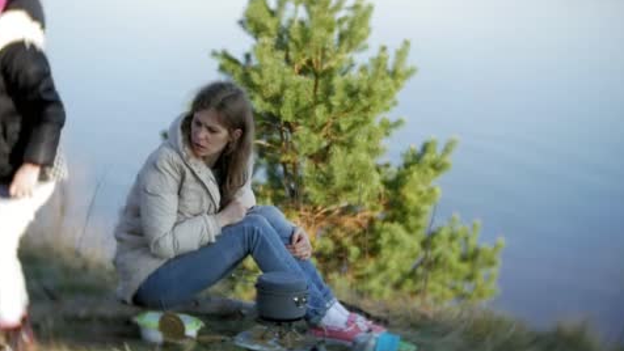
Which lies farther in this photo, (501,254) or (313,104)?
(501,254)

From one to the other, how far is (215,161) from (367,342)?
0.85 metres

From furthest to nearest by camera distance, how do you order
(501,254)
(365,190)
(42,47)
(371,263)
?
(501,254)
(371,263)
(365,190)
(42,47)

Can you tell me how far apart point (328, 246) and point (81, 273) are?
14.5ft

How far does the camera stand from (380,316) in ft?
12.3

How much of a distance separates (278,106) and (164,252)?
4.72 m

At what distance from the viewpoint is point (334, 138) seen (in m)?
8.22

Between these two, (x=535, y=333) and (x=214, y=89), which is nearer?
(x=214, y=89)

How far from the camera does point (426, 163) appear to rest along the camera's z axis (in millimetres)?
9782

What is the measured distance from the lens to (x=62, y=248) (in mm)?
4136

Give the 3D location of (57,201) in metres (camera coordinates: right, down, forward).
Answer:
(-1.42, 0.14, 4.92)

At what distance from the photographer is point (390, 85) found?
27.6 feet

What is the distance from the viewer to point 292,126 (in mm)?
7831

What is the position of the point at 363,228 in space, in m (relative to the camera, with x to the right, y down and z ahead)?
(0.51, 0.52, 8.70)

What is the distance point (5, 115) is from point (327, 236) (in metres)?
5.89

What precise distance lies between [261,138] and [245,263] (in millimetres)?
1149

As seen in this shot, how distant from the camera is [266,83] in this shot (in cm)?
764

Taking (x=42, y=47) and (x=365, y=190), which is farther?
(x=365, y=190)

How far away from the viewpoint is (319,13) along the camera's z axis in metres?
8.57

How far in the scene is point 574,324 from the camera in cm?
394

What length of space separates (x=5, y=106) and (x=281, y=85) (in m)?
5.29

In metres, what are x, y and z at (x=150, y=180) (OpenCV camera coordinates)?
(-0.55, 0.02, 2.99)

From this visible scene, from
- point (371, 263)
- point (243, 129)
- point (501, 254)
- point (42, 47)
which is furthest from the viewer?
point (501, 254)
